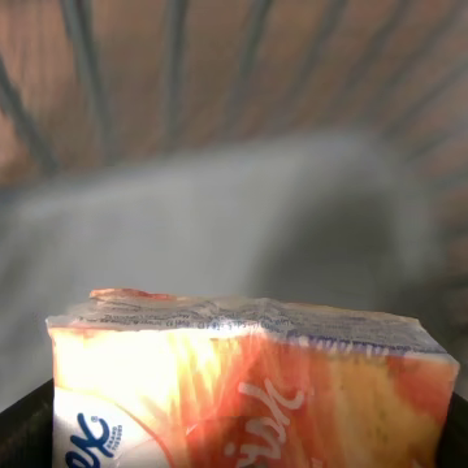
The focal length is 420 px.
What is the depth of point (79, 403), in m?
0.067
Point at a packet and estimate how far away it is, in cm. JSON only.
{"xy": [237, 382], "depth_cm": 6.5}
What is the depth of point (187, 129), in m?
0.256
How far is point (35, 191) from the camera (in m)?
0.268
